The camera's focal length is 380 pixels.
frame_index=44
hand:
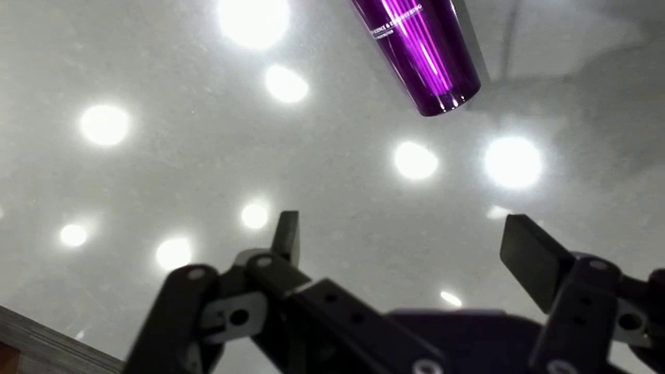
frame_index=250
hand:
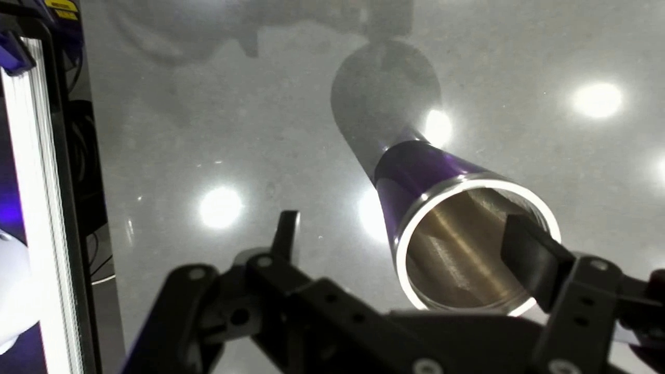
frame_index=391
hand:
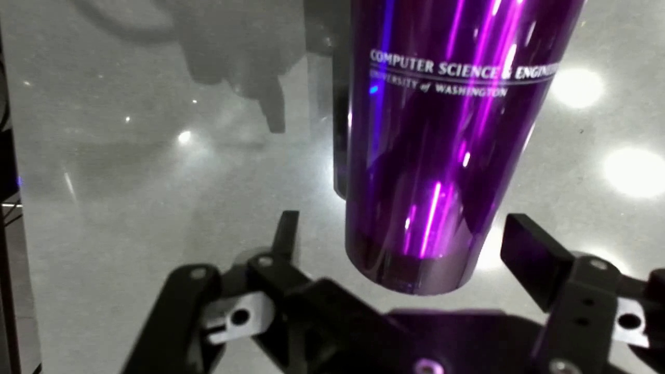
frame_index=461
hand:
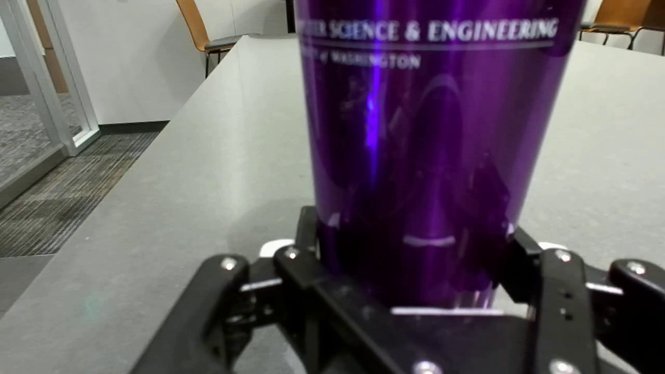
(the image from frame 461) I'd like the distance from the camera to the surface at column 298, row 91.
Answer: About 25.1 inches.
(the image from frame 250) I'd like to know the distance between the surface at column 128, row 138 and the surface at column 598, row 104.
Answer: About 16.2 inches.
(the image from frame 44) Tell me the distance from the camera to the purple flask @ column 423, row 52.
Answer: About 14.1 inches.
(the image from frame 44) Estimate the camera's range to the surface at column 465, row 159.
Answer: About 18.5 inches.
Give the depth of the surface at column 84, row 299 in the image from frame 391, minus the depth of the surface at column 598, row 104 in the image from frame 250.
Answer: -3.2 inches.
